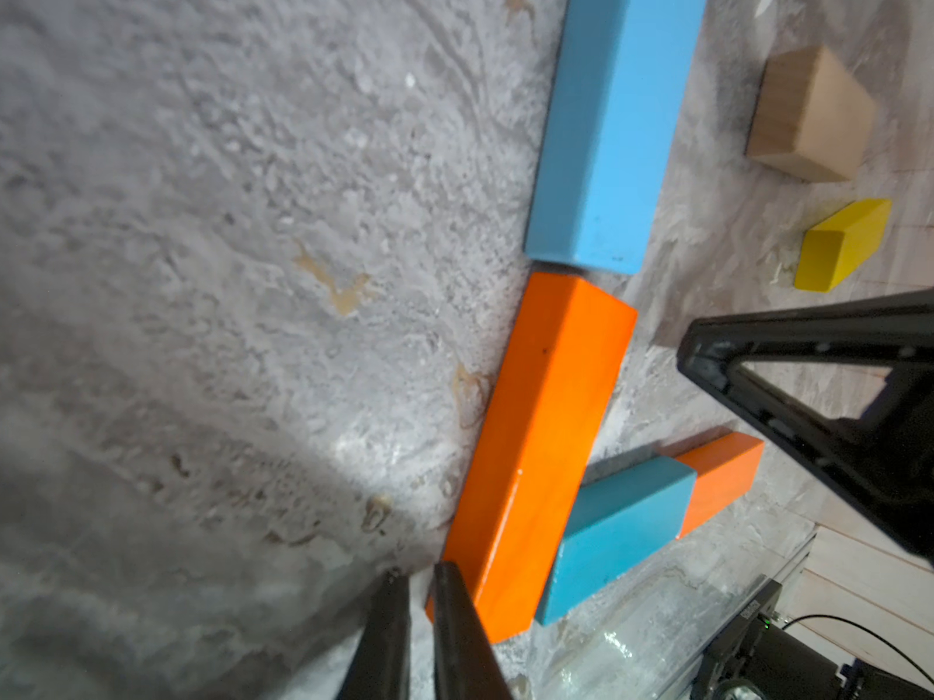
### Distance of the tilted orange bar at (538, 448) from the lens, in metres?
roughly 0.090 m

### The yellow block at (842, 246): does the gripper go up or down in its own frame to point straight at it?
up

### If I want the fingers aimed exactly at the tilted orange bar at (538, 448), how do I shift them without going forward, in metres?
right: 0.027 m, then up: 0.030 m

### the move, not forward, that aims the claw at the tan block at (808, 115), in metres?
right: 0.128 m, then up: 0.097 m

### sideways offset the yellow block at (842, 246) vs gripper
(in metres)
right: 0.207 m

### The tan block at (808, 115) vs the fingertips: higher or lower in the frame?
higher

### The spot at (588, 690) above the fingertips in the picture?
no

